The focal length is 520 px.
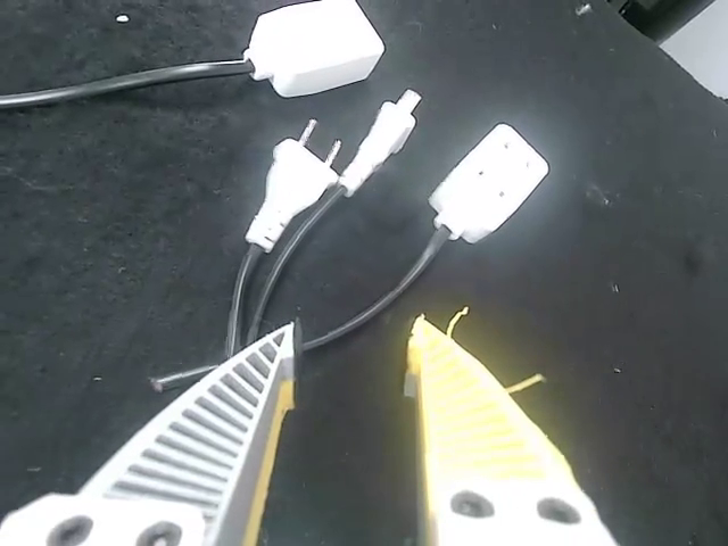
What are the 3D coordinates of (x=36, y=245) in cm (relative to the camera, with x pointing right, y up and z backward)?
(-9.4, 0.6, -15.6)

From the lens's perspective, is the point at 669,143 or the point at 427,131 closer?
the point at 427,131

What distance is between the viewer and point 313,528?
0.157 m

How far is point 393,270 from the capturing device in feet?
0.659

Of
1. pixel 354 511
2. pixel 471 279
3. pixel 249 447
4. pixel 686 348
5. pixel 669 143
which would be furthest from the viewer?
pixel 669 143

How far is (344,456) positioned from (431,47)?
7.75 inches

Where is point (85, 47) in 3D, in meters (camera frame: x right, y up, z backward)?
(-0.094, 0.078, -0.185)

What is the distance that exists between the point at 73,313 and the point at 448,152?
16.4 centimetres

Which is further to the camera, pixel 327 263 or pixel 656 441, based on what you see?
pixel 656 441

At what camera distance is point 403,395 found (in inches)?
7.25

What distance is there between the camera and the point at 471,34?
0.274 meters

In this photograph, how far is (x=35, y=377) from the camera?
0.143 metres

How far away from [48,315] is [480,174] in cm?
16.3

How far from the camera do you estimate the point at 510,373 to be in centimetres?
20.6

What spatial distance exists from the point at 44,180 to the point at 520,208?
0.193 meters

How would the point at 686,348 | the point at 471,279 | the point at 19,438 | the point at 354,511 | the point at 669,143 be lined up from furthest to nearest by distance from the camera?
the point at 669,143, the point at 686,348, the point at 471,279, the point at 354,511, the point at 19,438

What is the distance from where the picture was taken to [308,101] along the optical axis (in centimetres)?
21.4

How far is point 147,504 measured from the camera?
73 millimetres

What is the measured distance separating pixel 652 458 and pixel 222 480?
20.5 cm

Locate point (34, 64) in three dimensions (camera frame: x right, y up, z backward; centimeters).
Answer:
(-10.7, 6.8, -17.6)

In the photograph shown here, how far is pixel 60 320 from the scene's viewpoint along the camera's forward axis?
0.494ft

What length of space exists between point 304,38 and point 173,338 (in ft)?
0.399
